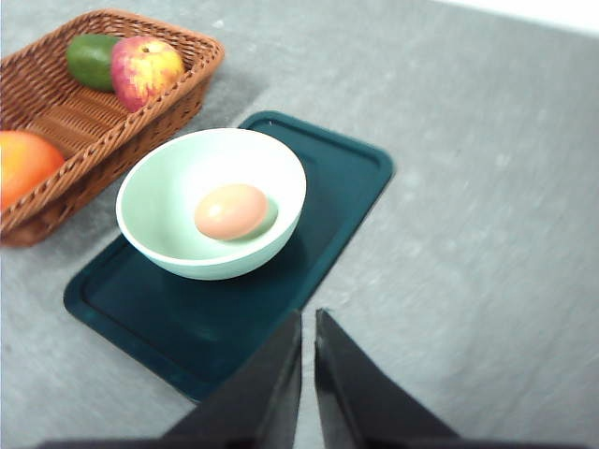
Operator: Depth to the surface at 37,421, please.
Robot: 0.268 m
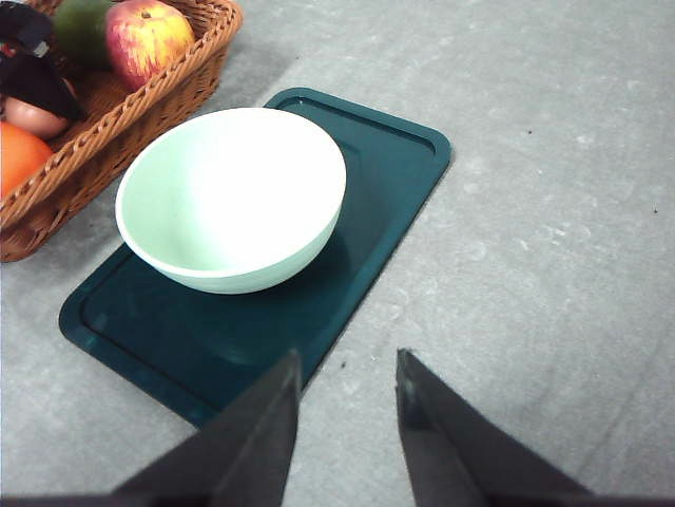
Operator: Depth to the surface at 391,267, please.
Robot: 0.315 m
